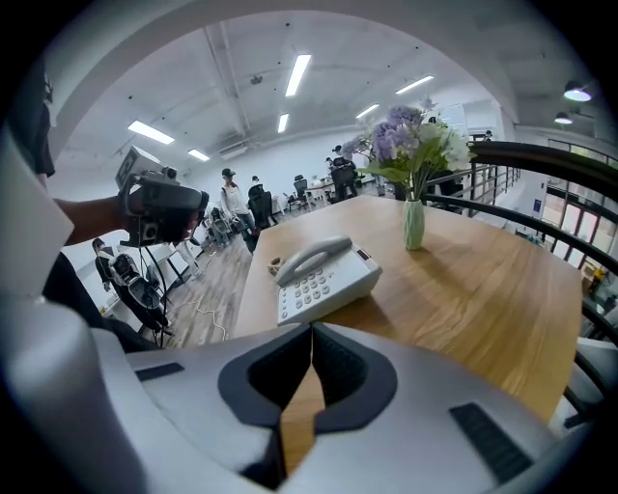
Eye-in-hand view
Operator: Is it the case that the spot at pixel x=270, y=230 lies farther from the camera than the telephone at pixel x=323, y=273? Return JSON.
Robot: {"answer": true}
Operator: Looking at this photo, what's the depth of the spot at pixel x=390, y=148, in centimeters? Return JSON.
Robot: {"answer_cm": 19.6}
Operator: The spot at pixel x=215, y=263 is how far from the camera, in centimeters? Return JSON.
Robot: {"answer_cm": 305.7}
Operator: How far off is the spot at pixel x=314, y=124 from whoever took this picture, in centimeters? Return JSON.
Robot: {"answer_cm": 417.9}
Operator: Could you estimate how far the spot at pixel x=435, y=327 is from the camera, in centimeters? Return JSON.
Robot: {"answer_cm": 16.4}
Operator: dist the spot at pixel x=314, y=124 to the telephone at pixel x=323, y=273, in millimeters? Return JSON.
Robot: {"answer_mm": 5884}
